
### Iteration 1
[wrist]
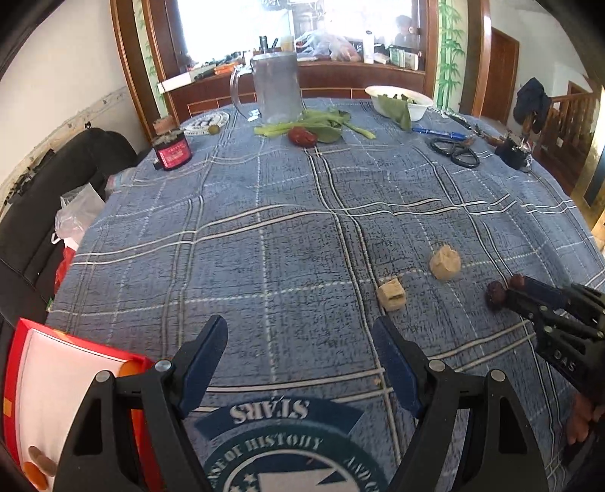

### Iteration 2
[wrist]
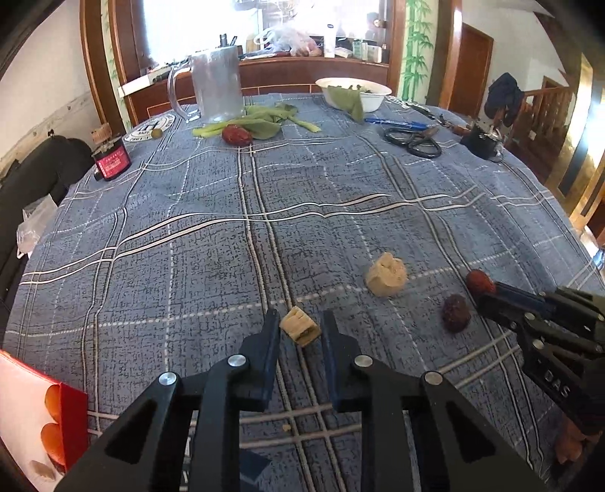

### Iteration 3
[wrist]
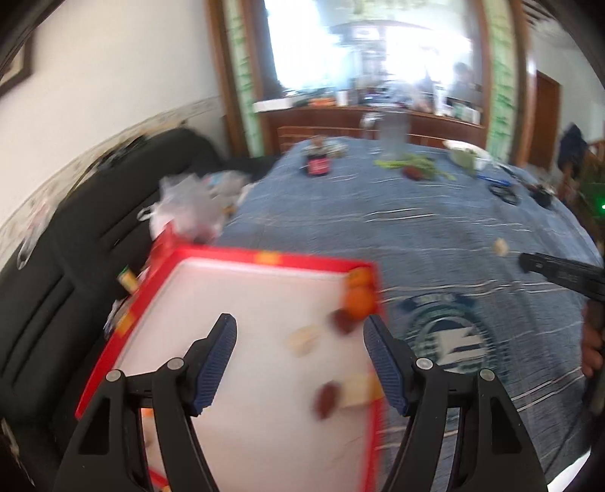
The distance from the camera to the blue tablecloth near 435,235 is 31.5 centimeters.
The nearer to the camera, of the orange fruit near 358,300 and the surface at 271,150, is the orange fruit near 358,300.
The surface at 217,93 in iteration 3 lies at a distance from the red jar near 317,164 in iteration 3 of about 146.2 centimeters.
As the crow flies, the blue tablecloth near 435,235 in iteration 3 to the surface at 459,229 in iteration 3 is 5.4 centimeters.
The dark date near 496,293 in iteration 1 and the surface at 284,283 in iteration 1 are 18.0 centimeters apart.
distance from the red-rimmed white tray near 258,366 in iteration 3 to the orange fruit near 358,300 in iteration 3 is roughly 11.2 centimeters
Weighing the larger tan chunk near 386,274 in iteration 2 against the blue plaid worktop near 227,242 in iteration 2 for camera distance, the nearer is the larger tan chunk.
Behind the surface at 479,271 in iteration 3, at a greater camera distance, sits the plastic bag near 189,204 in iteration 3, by 42.9 centimeters.
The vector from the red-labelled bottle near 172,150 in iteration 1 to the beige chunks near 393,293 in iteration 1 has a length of 36.7 centimeters.
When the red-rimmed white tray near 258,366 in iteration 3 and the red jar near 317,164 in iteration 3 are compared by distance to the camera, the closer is the red-rimmed white tray.
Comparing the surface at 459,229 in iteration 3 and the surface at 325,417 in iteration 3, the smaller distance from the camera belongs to the surface at 325,417 in iteration 3.
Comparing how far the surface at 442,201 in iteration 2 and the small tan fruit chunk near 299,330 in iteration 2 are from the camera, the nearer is the small tan fruit chunk near 299,330 in iteration 2.
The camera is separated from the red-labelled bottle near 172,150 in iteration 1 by 30.7 centimeters.
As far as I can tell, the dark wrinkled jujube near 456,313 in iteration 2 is 12.2 centimeters from the camera.
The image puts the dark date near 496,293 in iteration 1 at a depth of 14.2 centimeters.
